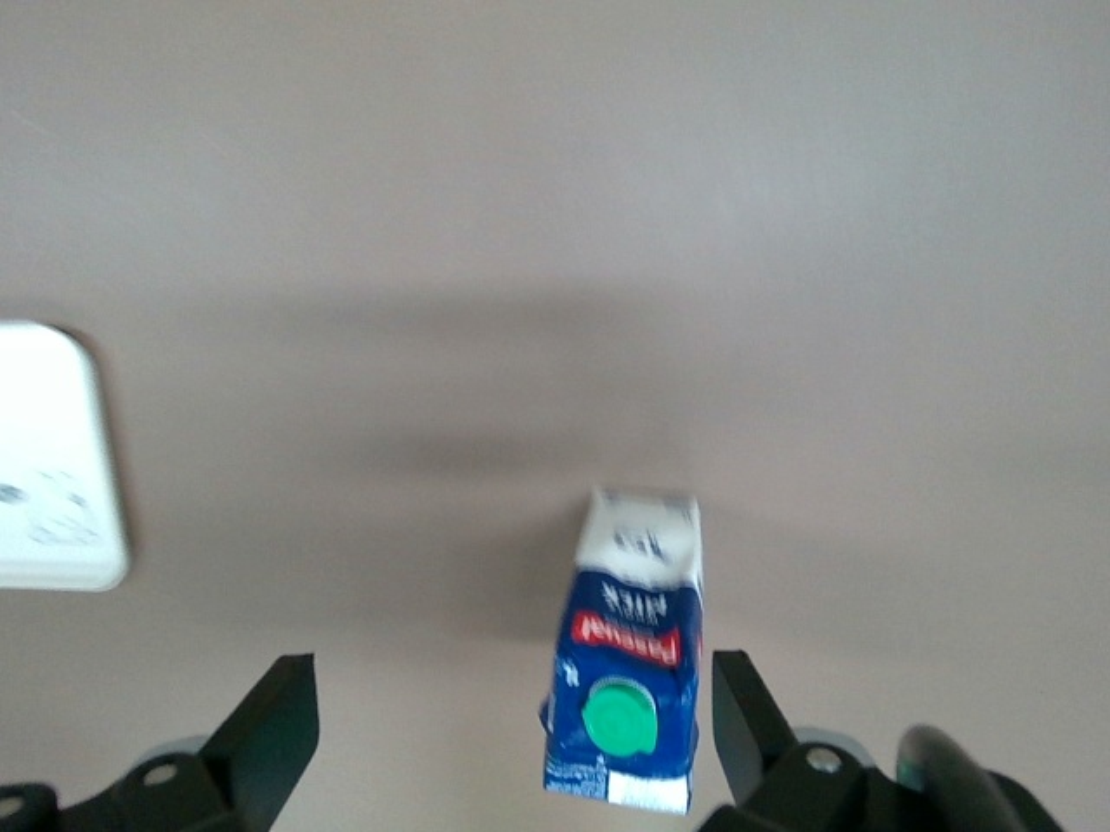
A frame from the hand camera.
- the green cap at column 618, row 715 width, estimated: 3.5 cm.
